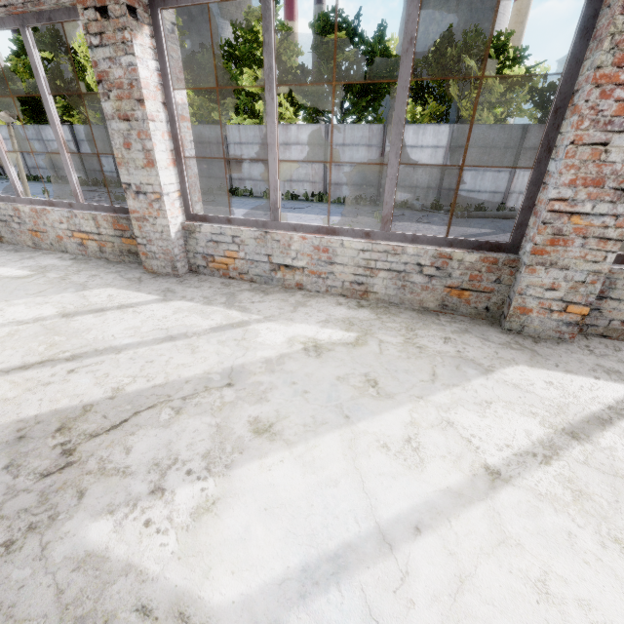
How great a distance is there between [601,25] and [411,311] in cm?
253

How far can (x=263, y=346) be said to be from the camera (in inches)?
111

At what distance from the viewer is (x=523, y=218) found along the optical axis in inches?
114

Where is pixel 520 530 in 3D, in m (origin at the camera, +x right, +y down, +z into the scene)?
(1.00, 1.05, 1.50)

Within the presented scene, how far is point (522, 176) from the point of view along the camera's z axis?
14492mm

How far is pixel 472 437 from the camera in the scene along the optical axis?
1.98 meters

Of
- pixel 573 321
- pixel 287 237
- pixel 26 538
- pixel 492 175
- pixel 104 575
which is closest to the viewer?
pixel 104 575

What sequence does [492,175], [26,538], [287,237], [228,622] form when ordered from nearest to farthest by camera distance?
1. [228,622]
2. [26,538]
3. [287,237]
4. [492,175]

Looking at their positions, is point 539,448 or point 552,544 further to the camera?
point 539,448

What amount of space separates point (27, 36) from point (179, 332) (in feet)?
13.6

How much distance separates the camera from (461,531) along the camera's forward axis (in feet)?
4.89

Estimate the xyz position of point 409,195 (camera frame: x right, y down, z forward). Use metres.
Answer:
(5.10, -6.12, 16.39)

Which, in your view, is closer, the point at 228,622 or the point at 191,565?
the point at 228,622

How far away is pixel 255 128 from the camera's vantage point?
1727cm

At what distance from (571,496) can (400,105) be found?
3.14 m

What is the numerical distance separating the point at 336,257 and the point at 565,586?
2970mm

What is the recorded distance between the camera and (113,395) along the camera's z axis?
225 centimetres

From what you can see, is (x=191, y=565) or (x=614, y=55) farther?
(x=614, y=55)

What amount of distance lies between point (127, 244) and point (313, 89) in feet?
61.0

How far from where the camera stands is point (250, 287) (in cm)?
399

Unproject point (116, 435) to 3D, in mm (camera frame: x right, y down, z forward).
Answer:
(-1220, 770, 1947)

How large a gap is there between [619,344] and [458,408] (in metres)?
2.04

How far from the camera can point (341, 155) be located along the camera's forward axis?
16594 millimetres
